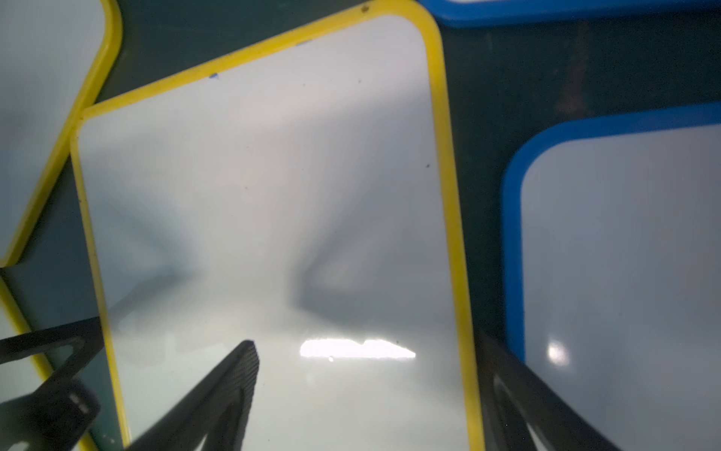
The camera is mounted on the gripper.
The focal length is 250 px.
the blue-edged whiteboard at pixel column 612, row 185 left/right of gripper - right
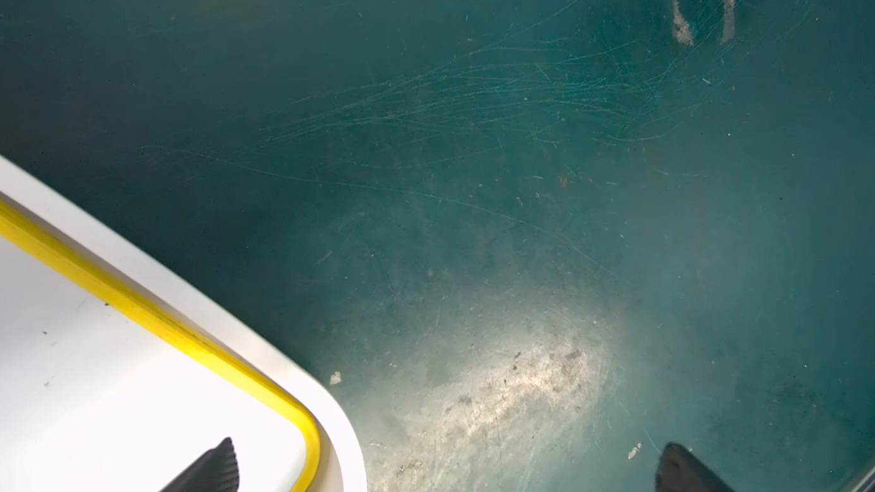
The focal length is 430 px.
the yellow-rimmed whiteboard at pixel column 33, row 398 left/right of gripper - left
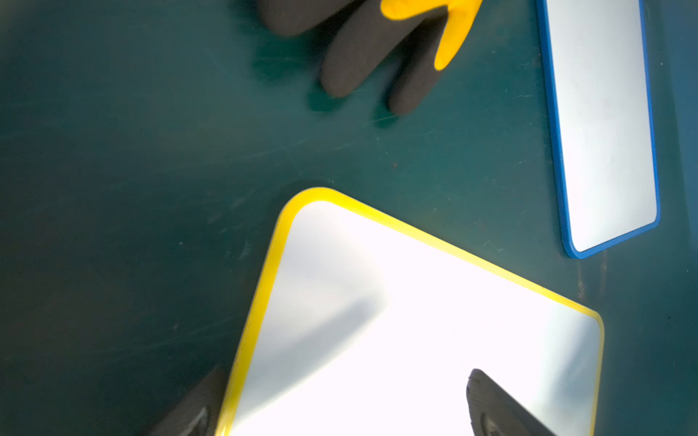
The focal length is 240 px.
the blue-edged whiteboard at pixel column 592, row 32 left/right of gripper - right
